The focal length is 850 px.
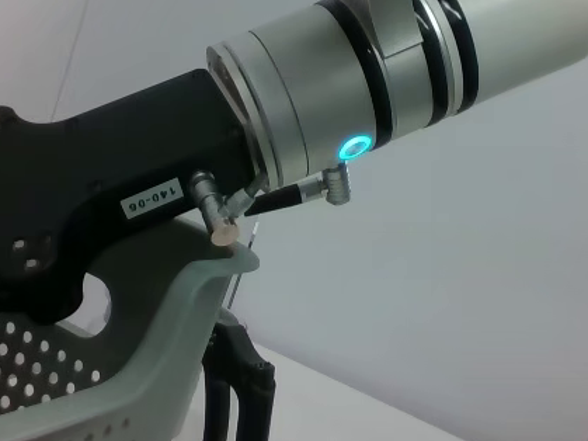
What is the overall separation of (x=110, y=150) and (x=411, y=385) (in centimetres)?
63.6

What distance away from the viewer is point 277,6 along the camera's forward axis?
2.692 ft

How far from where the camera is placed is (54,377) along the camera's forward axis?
1.196 feet

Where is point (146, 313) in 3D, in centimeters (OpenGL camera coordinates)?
(-5.9, -3.8, -34.5)

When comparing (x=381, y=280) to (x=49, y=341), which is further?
(x=381, y=280)

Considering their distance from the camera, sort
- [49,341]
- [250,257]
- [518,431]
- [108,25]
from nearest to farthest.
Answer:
[250,257]
[49,341]
[108,25]
[518,431]

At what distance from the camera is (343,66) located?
27.7 cm

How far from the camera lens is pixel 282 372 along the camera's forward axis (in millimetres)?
829

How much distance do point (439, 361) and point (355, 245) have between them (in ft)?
0.460

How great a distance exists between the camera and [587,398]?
805 mm

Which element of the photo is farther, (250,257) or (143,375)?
(250,257)

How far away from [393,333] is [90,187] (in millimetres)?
624

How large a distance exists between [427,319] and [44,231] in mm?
626

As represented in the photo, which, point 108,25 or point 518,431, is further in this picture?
point 518,431

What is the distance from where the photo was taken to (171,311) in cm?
25.8

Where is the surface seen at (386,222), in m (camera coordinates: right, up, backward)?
(0.093, -0.002, -0.859)

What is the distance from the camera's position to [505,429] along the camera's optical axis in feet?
2.721

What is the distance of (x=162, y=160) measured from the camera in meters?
0.272

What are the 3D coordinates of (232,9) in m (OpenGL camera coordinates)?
(-0.057, 0.196, -0.787)

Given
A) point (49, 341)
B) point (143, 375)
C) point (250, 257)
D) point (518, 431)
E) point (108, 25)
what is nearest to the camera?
point (143, 375)

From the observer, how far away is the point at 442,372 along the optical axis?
84.6 cm

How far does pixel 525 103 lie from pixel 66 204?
0.627m

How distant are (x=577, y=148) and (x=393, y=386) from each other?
11.45 inches
